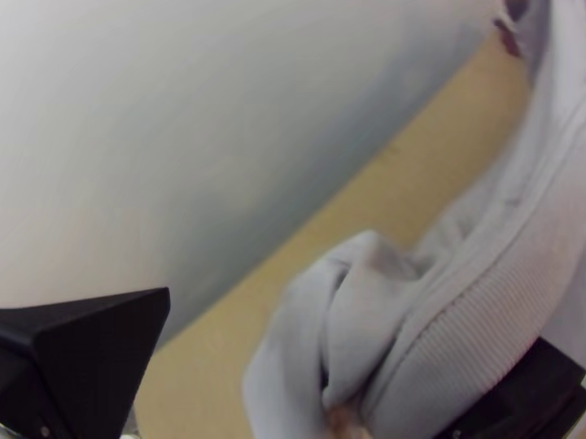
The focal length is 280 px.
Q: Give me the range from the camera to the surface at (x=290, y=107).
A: Looks like 44.8 cm.
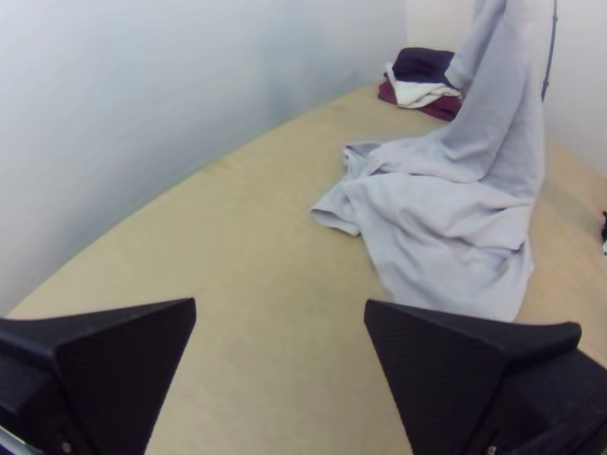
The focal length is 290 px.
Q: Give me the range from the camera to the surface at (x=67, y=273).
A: Looks like 35.8 cm.
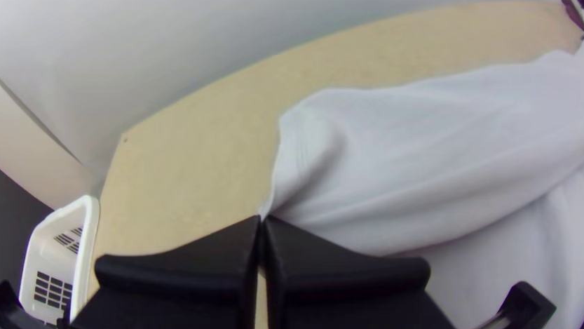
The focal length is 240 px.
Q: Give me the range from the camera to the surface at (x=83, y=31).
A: Looks like 26.9 cm.
